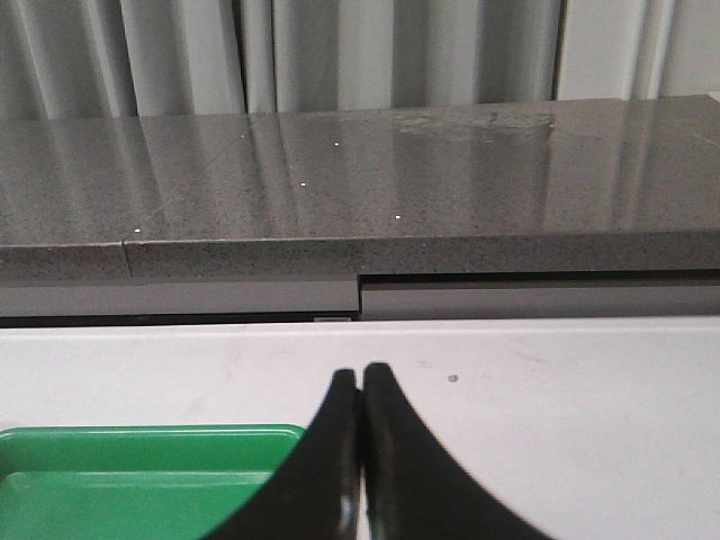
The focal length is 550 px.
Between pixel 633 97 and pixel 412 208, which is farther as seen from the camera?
pixel 633 97

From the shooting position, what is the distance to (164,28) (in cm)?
108.9

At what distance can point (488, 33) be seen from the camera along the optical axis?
1.045 m

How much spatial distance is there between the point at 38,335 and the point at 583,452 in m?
0.525

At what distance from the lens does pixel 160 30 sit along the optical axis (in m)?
1.086

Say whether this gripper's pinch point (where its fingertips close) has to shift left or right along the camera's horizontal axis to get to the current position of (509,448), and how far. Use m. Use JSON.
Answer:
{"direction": "right", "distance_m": 0.110}

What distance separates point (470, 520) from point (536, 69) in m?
1.112

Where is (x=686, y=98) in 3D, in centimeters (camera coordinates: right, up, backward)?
(60.5, 29.0, -102.4)

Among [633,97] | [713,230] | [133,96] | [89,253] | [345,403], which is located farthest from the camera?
[133,96]

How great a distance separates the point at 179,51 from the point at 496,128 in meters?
0.651

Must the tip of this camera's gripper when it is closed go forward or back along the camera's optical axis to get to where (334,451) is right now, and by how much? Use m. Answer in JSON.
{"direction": "back", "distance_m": 0.036}

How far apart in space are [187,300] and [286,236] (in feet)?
0.440

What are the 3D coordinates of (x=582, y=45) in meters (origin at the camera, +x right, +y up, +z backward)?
(0.413, 0.387, -1.022)

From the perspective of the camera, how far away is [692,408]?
17.27 inches

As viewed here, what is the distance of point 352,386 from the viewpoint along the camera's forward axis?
0.103m

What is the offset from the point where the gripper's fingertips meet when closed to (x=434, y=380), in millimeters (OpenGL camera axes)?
(65, -75, -365)

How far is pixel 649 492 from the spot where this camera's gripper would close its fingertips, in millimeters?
342

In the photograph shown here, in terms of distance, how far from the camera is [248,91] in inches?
43.78

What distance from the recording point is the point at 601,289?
1.795 feet

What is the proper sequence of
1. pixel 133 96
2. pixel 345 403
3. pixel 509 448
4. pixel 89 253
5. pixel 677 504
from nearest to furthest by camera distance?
pixel 345 403
pixel 677 504
pixel 509 448
pixel 89 253
pixel 133 96

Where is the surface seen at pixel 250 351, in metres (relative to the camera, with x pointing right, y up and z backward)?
(-0.102, -0.091, -0.534)

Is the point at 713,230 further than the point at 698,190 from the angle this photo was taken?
No

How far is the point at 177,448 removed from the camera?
0.401m

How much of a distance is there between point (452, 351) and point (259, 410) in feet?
0.605

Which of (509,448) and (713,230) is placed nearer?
(509,448)

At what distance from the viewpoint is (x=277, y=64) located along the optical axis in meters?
1.078

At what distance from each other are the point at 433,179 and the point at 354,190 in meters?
0.101
